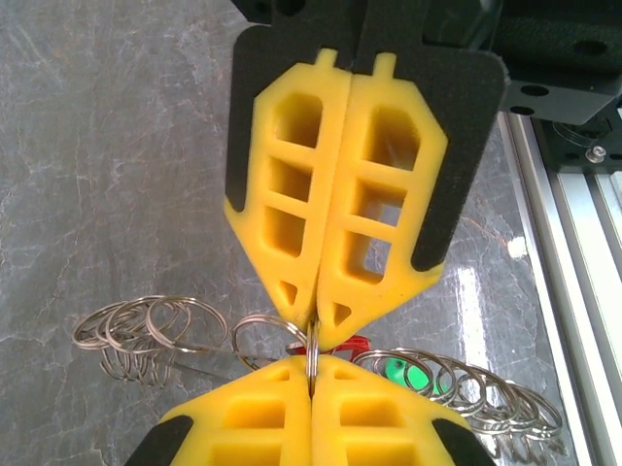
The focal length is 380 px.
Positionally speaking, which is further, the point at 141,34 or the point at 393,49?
the point at 141,34

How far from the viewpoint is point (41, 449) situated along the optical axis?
0.753ft

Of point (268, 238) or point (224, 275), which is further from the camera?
point (224, 275)

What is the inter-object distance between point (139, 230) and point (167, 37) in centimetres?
23.8

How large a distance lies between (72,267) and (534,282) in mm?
338

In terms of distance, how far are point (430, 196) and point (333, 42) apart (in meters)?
0.034

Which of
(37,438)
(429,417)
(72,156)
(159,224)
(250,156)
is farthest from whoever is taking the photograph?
(72,156)

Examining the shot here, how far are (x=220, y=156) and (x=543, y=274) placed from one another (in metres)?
0.270

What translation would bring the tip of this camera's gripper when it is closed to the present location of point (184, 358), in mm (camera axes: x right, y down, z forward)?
(-82, 48, 158)

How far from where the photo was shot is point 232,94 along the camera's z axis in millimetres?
81

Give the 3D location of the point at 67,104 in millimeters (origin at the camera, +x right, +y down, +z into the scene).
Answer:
(-230, -125, 366)

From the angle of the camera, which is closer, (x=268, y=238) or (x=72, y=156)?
(x=268, y=238)

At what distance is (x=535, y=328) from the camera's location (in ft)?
0.836

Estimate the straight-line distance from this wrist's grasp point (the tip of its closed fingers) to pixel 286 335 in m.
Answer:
0.168

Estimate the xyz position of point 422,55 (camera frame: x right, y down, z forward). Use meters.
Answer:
(0.020, -0.030, 0.065)

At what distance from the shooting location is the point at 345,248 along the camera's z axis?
84 mm

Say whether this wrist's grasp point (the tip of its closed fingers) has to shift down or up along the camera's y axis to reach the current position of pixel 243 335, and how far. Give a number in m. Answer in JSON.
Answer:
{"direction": "down", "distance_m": 0.034}

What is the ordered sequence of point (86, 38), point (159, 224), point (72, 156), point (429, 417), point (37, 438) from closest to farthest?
1. point (429, 417)
2. point (37, 438)
3. point (159, 224)
4. point (72, 156)
5. point (86, 38)

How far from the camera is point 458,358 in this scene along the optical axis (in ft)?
0.810

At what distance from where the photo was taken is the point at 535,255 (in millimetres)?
280

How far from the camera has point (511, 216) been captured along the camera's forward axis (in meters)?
0.295

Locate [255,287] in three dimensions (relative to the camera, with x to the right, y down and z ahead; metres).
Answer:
(-0.037, 0.039, 0.274)

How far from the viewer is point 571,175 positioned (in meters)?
0.312

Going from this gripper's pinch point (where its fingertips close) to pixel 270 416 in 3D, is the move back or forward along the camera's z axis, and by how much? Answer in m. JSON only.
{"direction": "back", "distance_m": 0.020}

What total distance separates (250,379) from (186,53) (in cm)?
40.1

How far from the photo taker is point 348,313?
0.283 feet
